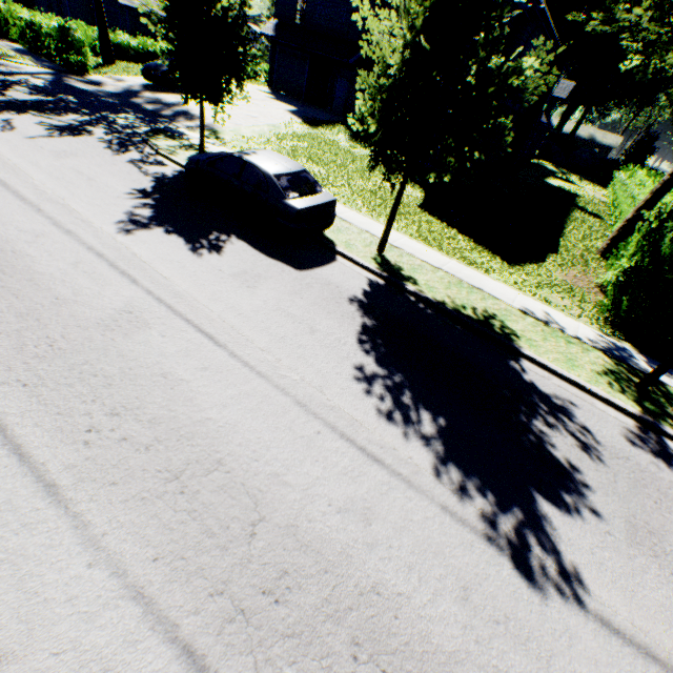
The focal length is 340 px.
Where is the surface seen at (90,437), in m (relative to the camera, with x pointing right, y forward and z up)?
(-2.89, 3.96, -1.19)

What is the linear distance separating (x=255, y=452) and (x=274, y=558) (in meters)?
1.23

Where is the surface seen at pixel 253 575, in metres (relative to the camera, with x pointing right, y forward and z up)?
(-0.82, 3.32, -2.36)

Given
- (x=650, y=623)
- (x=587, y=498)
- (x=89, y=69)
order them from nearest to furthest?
(x=650, y=623)
(x=587, y=498)
(x=89, y=69)

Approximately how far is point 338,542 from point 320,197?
7948 mm

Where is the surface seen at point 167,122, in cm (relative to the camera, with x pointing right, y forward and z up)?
(-792, 1580, 1005)

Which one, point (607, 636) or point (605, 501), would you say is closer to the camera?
point (607, 636)

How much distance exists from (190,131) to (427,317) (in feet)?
47.2

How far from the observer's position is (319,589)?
3367 millimetres

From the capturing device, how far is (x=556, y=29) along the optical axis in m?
47.8

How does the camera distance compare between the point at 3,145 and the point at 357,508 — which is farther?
the point at 3,145

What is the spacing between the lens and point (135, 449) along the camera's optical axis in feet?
13.1

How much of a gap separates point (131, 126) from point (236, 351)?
13.8 meters

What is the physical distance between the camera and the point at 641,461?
5.97 m

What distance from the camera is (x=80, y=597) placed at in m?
2.91

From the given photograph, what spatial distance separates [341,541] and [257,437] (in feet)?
5.30

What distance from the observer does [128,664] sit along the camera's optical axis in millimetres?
2691

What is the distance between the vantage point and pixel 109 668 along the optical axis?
2.65m

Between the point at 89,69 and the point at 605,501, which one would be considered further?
the point at 89,69

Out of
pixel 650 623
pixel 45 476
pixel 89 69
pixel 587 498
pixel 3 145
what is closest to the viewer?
pixel 45 476

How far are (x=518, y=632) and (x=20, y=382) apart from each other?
6.46 m

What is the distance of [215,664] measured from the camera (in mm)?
2805

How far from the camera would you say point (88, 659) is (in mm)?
2658
